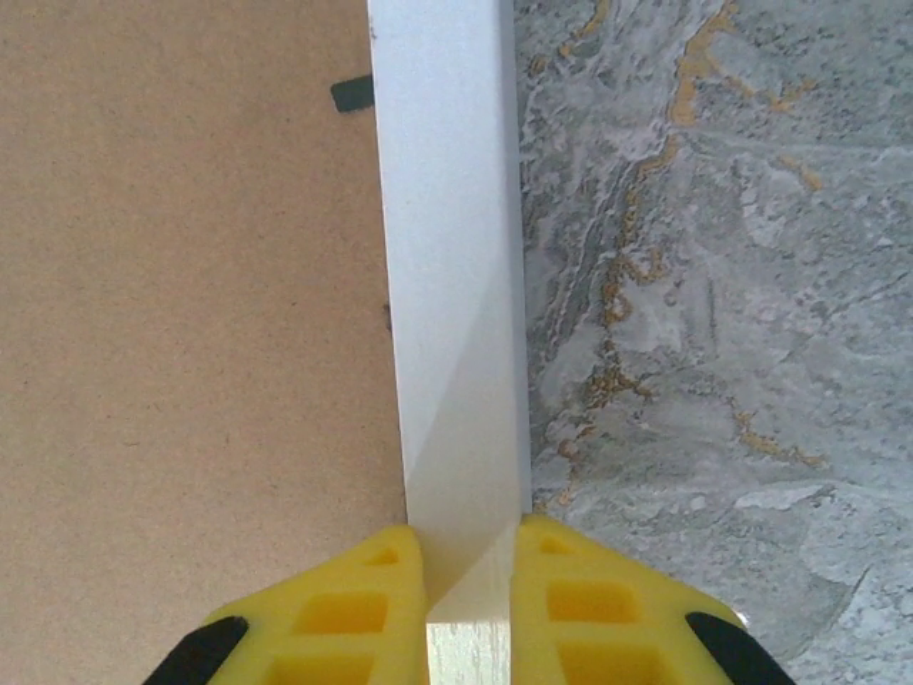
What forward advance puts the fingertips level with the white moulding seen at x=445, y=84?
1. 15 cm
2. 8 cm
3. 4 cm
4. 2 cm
4.
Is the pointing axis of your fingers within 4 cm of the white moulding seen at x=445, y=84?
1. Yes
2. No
2.
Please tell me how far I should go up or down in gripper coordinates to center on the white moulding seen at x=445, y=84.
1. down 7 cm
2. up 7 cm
2.
